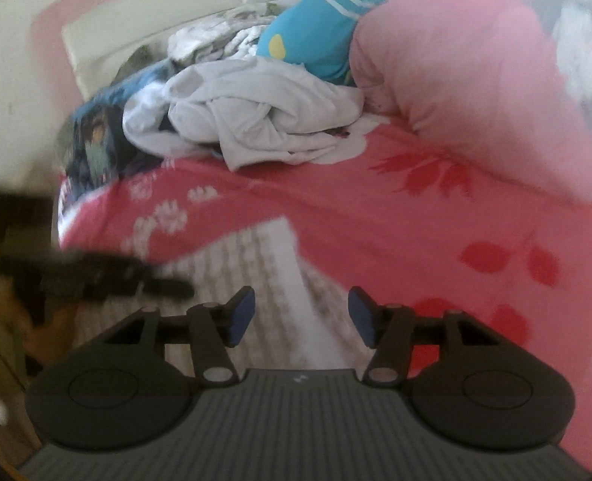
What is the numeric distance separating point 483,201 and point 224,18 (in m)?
0.84

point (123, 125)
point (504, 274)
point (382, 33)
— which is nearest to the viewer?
point (504, 274)

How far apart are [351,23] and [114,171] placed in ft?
1.48

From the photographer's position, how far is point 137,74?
1.622 feet

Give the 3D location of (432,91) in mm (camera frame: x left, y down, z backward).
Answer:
(-166, -181, -277)

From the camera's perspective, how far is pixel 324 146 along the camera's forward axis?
367 millimetres

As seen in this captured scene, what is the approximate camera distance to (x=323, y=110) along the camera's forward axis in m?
0.37

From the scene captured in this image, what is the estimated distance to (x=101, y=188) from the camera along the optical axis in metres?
0.41

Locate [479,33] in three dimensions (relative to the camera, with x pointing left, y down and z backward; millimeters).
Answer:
(-208, -233, -201)

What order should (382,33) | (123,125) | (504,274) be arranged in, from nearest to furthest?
(504,274) → (382,33) → (123,125)

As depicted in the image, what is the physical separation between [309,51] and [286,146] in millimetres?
204

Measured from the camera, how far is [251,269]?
209 mm

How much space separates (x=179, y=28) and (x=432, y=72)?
0.86 m

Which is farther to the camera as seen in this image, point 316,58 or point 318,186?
point 316,58

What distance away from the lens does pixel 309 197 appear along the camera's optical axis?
0.31m

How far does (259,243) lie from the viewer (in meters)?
0.23

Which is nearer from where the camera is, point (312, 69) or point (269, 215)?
point (269, 215)

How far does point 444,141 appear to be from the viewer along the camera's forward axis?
0.31 m

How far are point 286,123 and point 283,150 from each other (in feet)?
0.15

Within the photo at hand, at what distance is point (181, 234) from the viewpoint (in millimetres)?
297

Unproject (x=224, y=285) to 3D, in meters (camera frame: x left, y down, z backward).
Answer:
(0.053, 0.034, -0.203)

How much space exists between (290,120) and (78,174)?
42.6cm

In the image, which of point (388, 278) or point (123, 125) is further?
point (123, 125)
